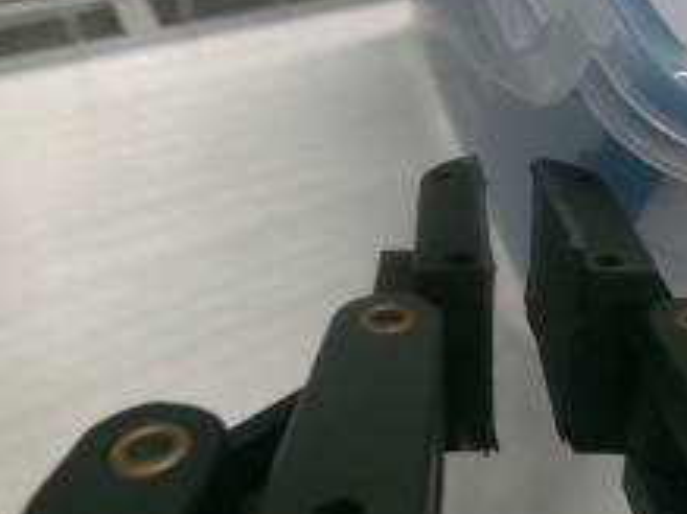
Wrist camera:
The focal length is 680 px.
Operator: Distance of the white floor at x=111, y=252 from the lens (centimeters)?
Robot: 36.8 cm.
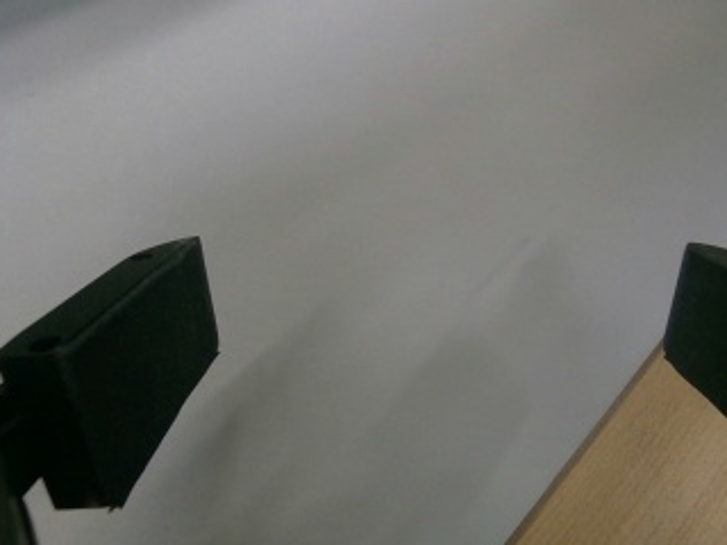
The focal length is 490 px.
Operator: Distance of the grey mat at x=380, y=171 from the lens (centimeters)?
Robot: 15.1 cm.
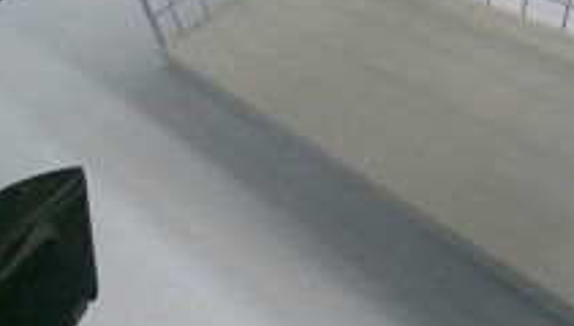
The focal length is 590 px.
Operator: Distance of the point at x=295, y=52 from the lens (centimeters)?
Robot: 37.1 cm.
